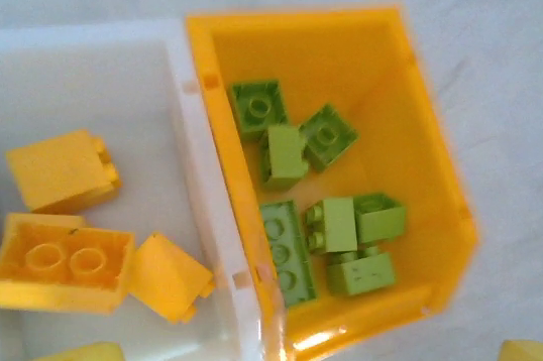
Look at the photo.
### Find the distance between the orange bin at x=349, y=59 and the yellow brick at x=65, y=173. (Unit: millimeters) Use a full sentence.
The distance separating the orange bin at x=349, y=59 and the yellow brick at x=65, y=173 is roughly 167 mm.

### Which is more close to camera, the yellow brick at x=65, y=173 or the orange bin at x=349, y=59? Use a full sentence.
Weighing the yellow brick at x=65, y=173 against the orange bin at x=349, y=59 for camera distance, the nearer is the yellow brick.

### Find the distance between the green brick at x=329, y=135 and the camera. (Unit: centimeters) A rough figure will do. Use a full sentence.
The z-distance from the camera to the green brick at x=329, y=135 is 26 cm.

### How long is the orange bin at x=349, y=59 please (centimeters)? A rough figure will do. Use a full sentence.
Based on the photo, the length of the orange bin at x=349, y=59 is estimated at 18 cm.

